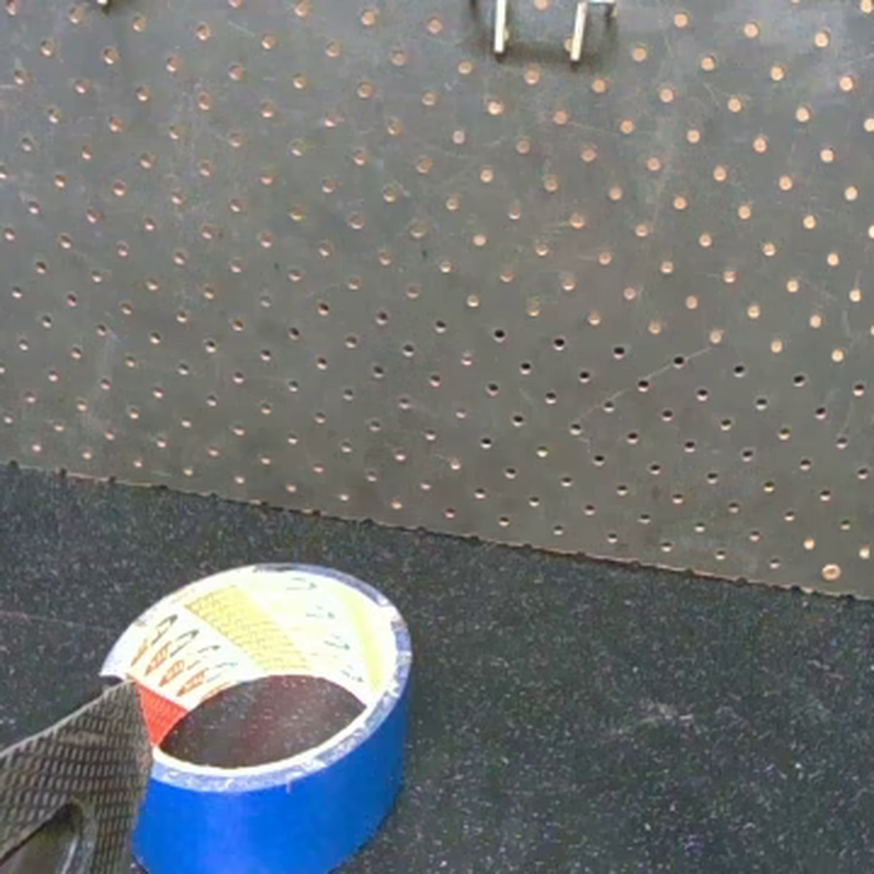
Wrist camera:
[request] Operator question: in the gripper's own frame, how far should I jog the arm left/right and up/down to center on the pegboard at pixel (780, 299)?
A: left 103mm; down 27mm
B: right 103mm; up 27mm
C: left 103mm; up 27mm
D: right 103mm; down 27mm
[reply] D
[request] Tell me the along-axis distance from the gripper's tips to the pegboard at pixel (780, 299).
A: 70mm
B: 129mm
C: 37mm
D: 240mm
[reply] D
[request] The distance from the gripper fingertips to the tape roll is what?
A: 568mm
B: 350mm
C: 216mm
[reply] C
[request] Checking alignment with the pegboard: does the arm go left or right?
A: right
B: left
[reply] A
